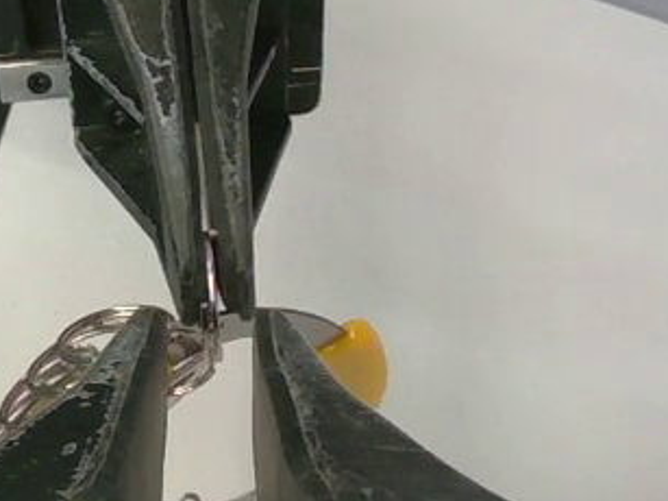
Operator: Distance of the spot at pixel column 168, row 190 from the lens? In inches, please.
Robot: 6.3 inches
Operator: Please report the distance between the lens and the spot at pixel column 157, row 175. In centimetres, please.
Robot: 16.3 centimetres
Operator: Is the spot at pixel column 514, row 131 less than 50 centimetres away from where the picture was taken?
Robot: no
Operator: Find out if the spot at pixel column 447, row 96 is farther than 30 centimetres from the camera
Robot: yes
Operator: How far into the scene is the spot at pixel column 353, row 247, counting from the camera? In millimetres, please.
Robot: 565 millimetres
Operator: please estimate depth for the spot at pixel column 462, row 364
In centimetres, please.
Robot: 55.5 centimetres
